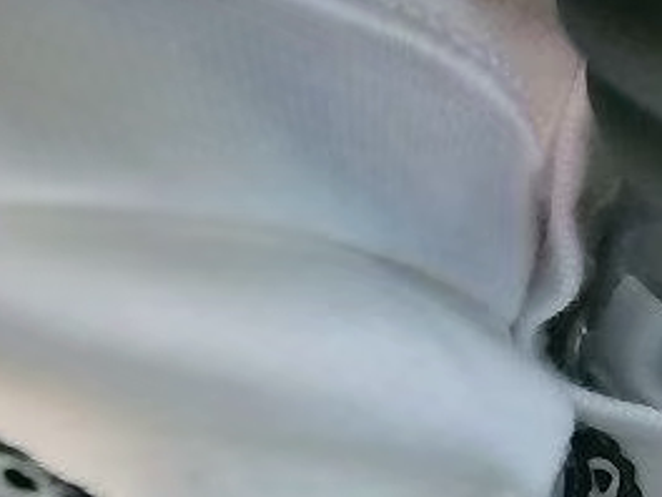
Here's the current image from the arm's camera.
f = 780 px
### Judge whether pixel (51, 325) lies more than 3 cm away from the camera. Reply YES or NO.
YES

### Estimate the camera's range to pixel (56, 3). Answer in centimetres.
Maybe 8.8 cm.

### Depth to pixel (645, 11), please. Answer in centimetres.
Looks like 8.4 cm.

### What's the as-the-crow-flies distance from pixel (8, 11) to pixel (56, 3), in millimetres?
5 mm

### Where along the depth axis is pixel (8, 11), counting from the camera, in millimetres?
It's about 87 mm away.

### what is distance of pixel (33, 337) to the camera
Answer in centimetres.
It's about 8.3 cm away.

